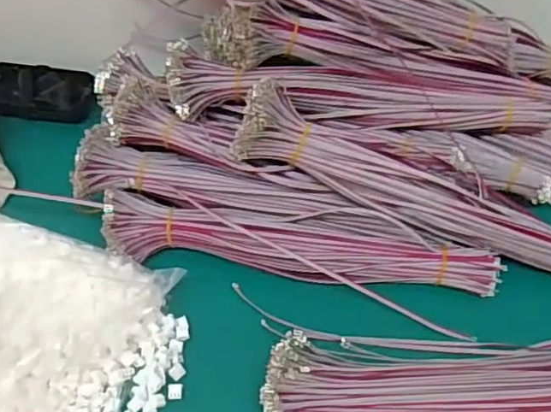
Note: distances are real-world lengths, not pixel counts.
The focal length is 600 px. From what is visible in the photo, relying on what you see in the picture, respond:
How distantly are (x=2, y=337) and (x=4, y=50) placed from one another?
0.297 metres

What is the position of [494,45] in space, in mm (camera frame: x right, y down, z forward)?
(180, -130, 495)

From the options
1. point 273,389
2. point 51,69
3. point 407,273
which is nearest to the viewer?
point 273,389

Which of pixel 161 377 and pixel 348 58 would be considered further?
pixel 348 58

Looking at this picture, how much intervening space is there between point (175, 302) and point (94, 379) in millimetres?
80

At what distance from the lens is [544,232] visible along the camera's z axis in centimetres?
43.0

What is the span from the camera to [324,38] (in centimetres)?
45.9

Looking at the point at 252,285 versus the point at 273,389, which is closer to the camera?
the point at 273,389

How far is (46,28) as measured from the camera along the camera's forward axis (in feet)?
1.839

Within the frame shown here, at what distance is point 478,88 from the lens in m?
0.488

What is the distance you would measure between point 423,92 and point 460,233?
0.119m

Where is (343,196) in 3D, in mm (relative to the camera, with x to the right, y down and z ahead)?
(51, -6, 442)

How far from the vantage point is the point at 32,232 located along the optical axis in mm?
442

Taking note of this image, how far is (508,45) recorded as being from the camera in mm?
497

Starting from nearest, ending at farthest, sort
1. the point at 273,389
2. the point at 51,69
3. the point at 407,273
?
the point at 273,389 → the point at 407,273 → the point at 51,69

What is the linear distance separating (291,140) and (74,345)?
20.5 cm

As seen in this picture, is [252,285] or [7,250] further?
[252,285]

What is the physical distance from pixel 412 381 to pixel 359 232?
113 millimetres

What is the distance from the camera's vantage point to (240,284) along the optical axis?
459 millimetres

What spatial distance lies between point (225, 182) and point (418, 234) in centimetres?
15.1

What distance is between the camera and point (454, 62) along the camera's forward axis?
492mm

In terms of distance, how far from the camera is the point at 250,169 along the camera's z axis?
1.474ft

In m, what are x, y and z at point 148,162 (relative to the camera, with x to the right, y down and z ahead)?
(-0.097, -0.032, 0.470)
